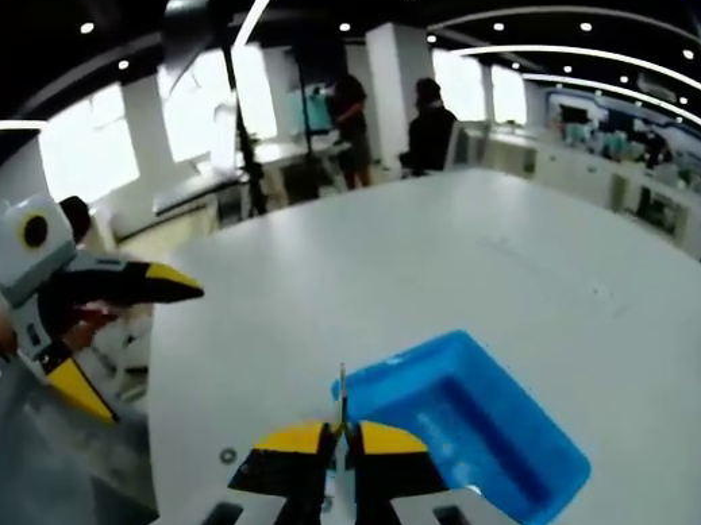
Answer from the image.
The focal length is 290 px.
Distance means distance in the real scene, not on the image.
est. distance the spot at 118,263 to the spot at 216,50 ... 410.2 cm
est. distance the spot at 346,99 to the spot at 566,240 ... 214.3 cm
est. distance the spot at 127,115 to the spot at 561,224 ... 426.6 cm
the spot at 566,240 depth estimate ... 46.5 cm
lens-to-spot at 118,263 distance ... 16.6 cm
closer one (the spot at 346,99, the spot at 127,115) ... the spot at 346,99
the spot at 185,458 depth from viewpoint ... 17.9 cm
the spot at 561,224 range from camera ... 53.7 cm
